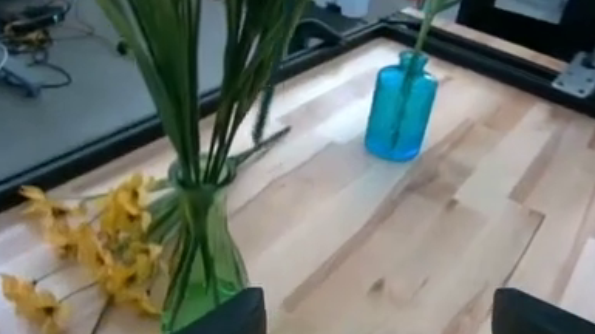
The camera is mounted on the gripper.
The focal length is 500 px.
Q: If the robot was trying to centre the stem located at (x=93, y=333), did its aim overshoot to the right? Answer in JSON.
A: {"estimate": "yes"}
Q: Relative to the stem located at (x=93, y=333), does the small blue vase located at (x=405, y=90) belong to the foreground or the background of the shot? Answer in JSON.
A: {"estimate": "the background"}
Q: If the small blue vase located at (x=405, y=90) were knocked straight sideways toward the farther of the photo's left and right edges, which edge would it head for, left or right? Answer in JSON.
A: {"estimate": "left"}
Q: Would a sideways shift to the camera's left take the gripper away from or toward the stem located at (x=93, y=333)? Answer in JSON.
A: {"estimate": "toward"}
